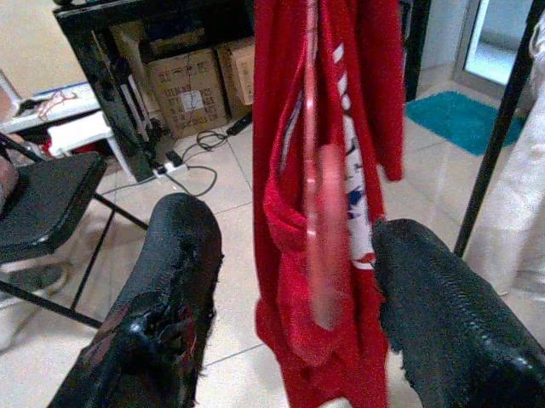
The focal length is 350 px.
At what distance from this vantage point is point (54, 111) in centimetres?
152.8

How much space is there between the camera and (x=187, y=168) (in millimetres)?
1533

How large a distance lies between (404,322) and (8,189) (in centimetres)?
104.3

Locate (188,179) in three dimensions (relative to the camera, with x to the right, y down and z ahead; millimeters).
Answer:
(-364, -88, 1472)

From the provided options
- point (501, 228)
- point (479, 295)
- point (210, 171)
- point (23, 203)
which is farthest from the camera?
point (210, 171)

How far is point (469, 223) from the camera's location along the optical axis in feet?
2.394

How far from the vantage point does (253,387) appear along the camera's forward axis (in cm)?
79.2

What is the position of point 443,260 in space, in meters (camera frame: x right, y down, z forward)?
(0.035, 0.012, 0.070)

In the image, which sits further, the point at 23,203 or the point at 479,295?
the point at 23,203

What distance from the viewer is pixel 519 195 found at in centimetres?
36.9

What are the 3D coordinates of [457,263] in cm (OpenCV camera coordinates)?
(3.8, 1.3, 7.0)

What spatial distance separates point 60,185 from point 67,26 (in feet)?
1.977

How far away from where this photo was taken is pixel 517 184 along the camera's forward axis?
364mm

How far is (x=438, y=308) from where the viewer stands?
0.221ft

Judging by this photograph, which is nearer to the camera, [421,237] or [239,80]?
[421,237]

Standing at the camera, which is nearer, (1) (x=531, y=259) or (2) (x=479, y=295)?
(2) (x=479, y=295)

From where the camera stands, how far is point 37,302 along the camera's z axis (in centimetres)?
82.7

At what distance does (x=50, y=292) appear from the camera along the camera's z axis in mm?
1131

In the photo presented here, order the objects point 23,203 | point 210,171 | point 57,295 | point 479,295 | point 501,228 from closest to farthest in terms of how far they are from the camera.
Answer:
point 479,295 < point 501,228 < point 23,203 < point 57,295 < point 210,171

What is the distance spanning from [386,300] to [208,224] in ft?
0.168

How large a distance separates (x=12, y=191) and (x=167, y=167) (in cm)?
68.0

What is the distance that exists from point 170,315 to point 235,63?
1.467m

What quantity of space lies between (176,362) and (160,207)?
44 millimetres
